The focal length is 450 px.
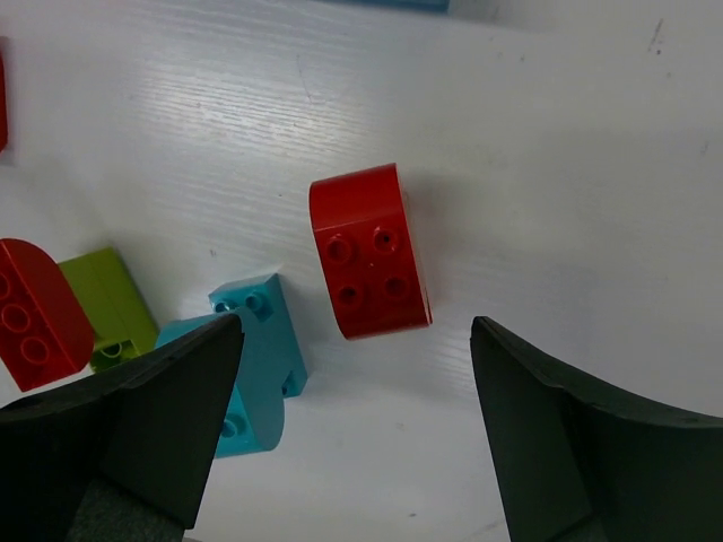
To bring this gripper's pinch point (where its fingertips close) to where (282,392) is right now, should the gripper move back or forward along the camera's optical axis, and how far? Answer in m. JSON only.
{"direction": "forward", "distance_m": 0.078}

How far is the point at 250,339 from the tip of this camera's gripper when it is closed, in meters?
0.060

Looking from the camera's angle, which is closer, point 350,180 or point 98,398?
point 98,398

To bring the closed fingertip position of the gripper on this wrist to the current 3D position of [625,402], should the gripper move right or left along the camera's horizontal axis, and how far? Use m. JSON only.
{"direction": "right", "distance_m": 0.050}

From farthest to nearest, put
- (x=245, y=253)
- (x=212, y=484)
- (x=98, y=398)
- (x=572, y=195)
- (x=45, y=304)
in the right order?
1. (x=212, y=484)
2. (x=245, y=253)
3. (x=572, y=195)
4. (x=45, y=304)
5. (x=98, y=398)

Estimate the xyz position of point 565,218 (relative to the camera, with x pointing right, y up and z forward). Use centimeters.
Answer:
(9.4, 2.4, 21.4)

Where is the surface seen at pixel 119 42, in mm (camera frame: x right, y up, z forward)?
(-121, 108, 210)

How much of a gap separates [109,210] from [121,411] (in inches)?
7.43

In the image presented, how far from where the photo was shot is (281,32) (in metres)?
0.203

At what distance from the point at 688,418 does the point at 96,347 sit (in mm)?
230

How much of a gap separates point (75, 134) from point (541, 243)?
24.2 cm

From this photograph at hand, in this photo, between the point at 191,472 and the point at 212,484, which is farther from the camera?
the point at 212,484

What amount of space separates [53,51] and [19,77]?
0.023m

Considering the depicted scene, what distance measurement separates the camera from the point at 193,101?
0.704ft

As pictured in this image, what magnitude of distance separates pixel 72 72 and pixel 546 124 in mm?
230

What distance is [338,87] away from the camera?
0.680ft

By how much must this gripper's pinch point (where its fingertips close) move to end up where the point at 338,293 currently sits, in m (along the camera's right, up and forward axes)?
(-0.005, 0.010, 0.003)

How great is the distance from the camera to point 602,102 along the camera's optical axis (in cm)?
19.9

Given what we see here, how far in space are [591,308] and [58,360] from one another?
0.822 feet

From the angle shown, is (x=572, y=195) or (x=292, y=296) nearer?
(x=572, y=195)

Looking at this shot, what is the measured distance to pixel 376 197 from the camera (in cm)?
14.8

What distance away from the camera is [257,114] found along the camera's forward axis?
0.701ft

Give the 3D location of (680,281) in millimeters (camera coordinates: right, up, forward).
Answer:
(153, -7, 217)

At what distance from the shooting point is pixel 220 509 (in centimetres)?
27.8

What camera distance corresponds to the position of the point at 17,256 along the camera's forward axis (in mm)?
182

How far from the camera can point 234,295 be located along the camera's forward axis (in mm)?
218

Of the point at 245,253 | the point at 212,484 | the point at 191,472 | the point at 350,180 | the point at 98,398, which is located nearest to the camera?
the point at 98,398
